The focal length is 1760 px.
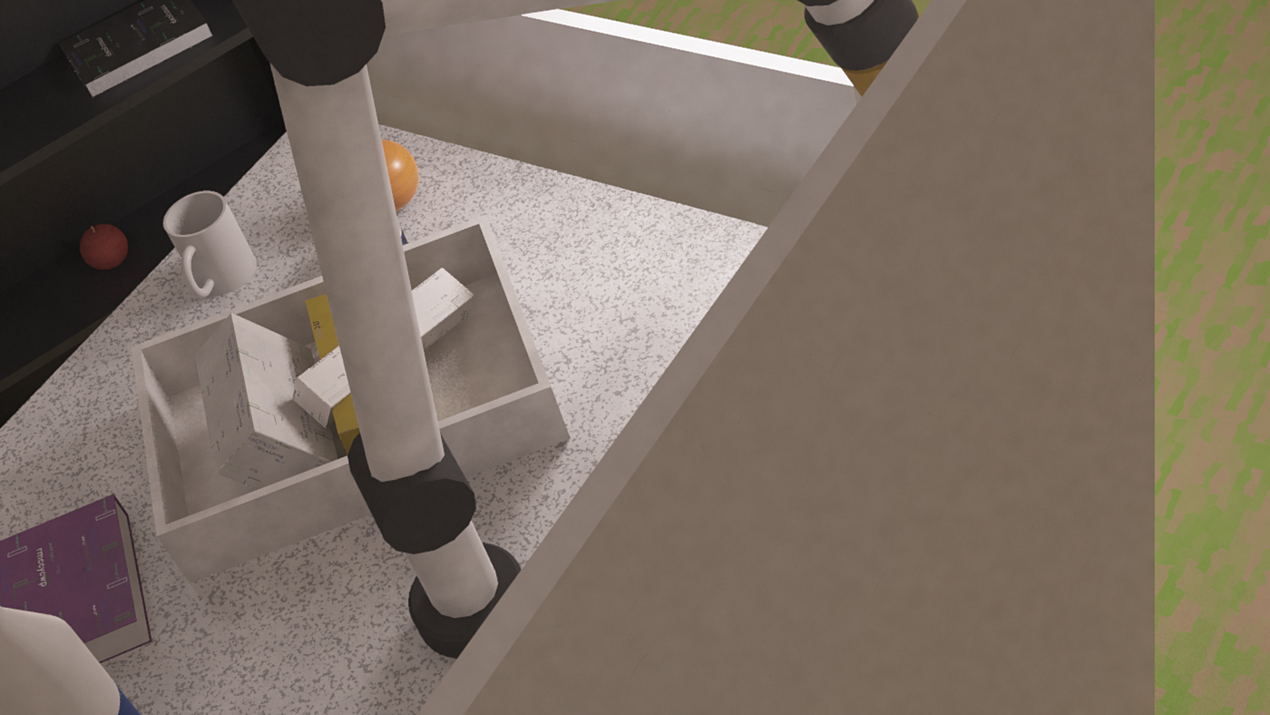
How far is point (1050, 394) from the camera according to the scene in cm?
139.6

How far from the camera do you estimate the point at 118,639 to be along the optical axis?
1.590 m

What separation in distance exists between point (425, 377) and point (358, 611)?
1.105ft

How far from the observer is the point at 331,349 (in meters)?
1.699

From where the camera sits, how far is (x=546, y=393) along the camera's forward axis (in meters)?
1.611

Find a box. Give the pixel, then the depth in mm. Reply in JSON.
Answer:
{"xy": [258, 406], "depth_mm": 1625}

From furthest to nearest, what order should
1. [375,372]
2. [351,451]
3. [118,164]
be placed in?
1. [118,164]
2. [351,451]
3. [375,372]

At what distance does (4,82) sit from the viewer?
2498 mm

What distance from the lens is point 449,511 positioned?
4.570 feet

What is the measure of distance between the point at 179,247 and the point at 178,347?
0.142 m

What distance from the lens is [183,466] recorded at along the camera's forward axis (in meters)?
1.741

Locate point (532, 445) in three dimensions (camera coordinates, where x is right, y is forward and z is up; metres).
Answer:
(-0.097, 1.653, -0.083)

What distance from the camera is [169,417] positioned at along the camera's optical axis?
1.774m

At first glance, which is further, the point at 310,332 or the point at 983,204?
the point at 310,332

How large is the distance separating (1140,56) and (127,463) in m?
1.044

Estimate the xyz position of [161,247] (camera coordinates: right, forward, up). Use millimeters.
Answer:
(-716, 2659, 167)

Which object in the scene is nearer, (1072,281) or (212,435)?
(1072,281)

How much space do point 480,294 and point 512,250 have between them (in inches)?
2.69
